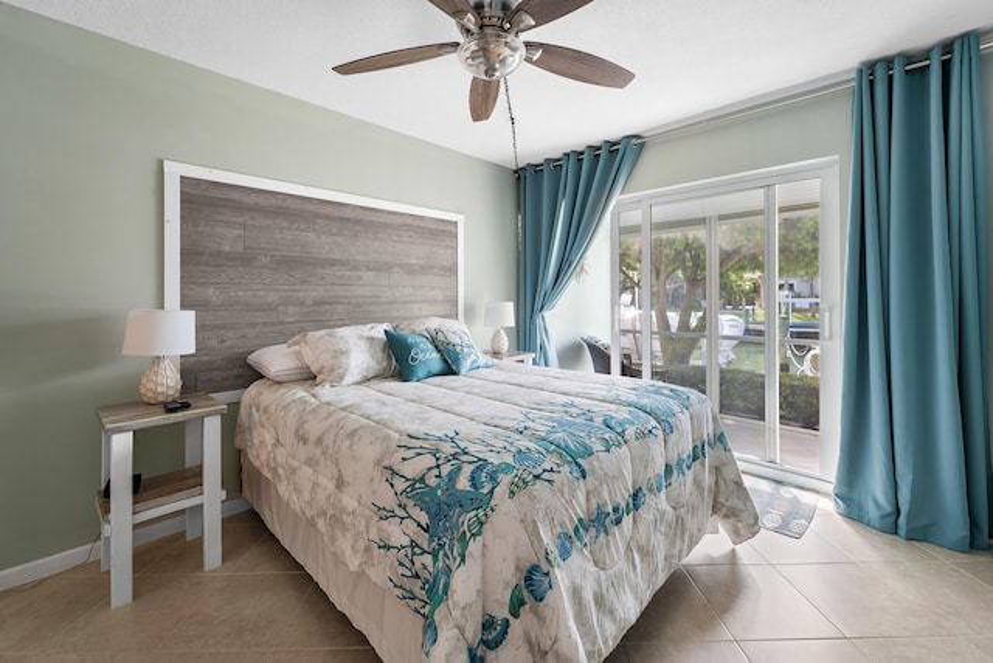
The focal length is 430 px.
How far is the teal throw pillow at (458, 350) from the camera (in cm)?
269.5
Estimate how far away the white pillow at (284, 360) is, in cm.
244.7
